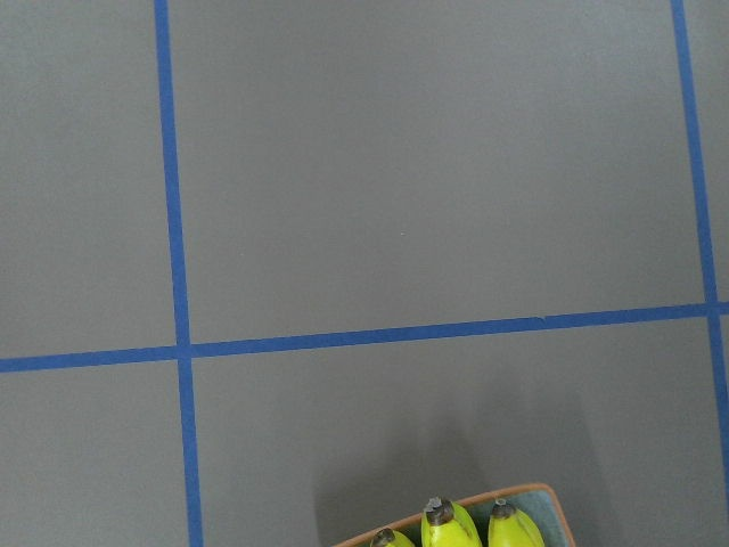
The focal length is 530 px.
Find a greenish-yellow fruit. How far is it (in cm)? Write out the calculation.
Pixel: (447, 523)
Endpoints: (422, 521), (473, 521)
Span in the image = 473 − 422 = 51 px
Real span ≈ 3.2 cm
Distance = focal length × real span ÷ span in the image = 530 × 3.2 ÷ 51 = 33.3 cm
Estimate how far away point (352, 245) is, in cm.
39.9
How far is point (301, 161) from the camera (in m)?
0.400
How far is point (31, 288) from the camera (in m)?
0.387
